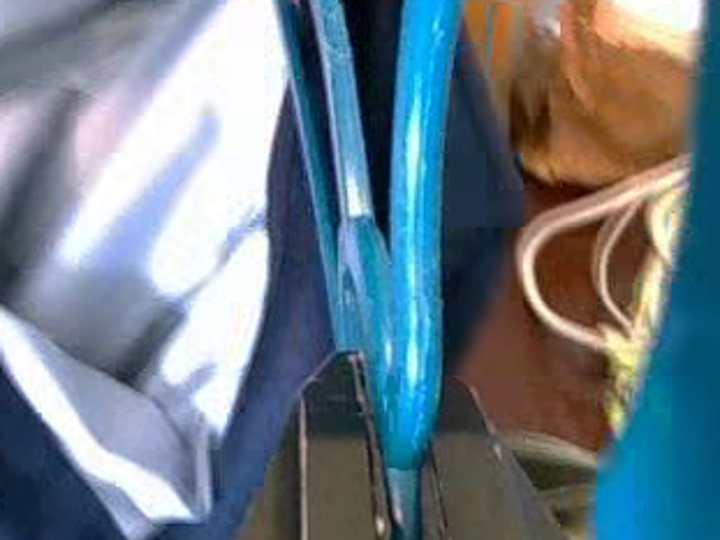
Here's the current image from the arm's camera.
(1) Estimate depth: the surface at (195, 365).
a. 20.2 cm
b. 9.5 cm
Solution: a
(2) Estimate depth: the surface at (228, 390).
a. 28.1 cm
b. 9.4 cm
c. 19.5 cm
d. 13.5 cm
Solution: c
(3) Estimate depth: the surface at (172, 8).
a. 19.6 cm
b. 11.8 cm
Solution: a
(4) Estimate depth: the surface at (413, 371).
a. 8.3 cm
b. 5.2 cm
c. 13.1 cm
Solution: a
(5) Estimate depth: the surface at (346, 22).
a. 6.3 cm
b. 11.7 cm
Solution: b
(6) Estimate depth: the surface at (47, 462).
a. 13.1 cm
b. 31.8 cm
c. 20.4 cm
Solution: c
